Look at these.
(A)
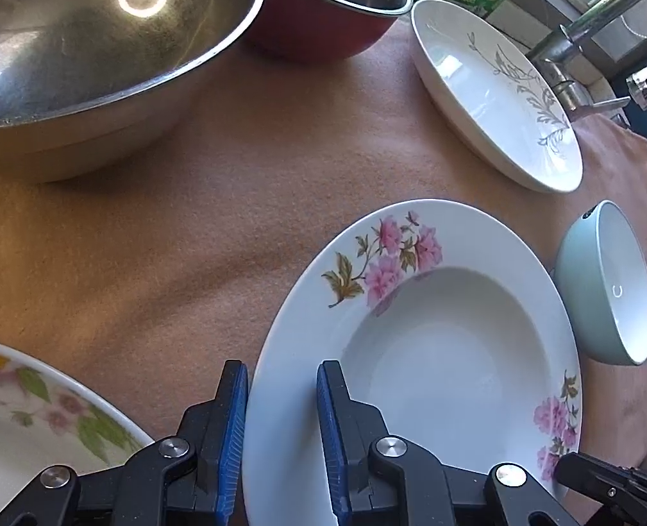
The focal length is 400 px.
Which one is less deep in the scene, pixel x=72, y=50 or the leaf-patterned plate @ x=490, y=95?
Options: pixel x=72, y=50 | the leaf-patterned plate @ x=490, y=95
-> pixel x=72, y=50
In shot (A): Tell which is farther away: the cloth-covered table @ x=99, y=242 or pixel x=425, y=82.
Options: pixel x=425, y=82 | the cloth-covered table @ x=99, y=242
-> pixel x=425, y=82
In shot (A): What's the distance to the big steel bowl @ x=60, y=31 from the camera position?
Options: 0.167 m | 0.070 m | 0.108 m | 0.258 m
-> 0.108 m
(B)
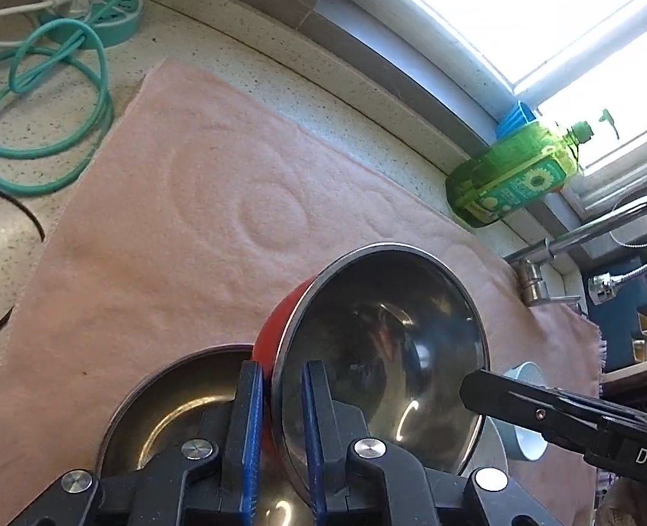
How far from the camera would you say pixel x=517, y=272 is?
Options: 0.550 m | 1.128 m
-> 0.550 m
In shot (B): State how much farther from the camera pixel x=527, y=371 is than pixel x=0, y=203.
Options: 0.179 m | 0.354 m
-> 0.179 m
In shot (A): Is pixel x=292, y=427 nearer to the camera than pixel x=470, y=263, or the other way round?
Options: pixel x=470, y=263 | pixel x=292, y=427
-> pixel x=292, y=427
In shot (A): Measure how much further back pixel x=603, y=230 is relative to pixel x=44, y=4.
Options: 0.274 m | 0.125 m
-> 0.125 m
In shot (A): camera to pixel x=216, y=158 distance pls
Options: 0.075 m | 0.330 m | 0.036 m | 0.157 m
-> 0.157 m
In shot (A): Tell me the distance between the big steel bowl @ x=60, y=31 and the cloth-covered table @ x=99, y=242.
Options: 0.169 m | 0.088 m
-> 0.088 m
